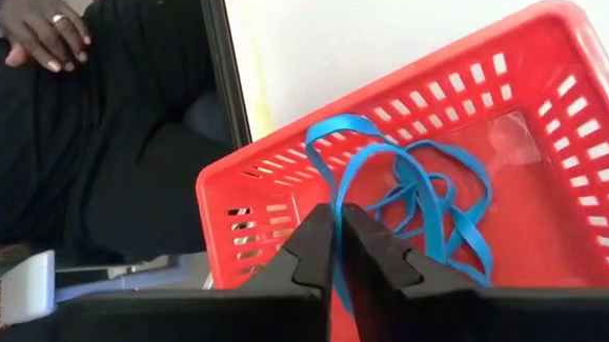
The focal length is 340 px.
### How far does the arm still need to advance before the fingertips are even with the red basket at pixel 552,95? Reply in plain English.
The axial distance from the jaws to the red basket at pixel 552,95 is 1.7 centimeters.

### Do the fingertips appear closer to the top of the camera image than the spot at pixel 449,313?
Yes.

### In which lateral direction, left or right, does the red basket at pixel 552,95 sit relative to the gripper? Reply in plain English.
To grasp the red basket at pixel 552,95, the jaws have to slide right.

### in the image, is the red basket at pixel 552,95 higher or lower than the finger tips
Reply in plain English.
In the image, the red basket at pixel 552,95 appears higher than the finger tips.

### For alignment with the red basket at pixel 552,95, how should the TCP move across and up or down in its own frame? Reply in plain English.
The sideways and vertical offset from the gripper's axis to the red basket at pixel 552,95 is 7.2 centimeters to the right and 3.6 centimeters up.

